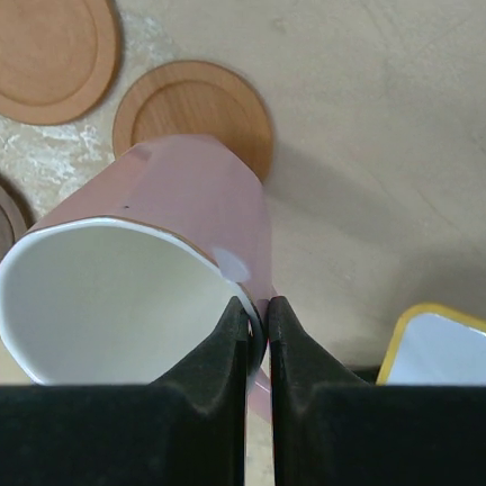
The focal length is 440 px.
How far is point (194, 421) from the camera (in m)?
0.042
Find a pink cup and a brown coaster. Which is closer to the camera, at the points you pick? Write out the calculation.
Pink cup: at (124, 278), depth: about 17.3 cm
Brown coaster: at (186, 98), depth: about 24.1 cm
Compare the depths: 17.3 < 24.1
Answer: pink cup
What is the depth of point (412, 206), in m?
0.275
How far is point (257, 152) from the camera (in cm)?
25.6
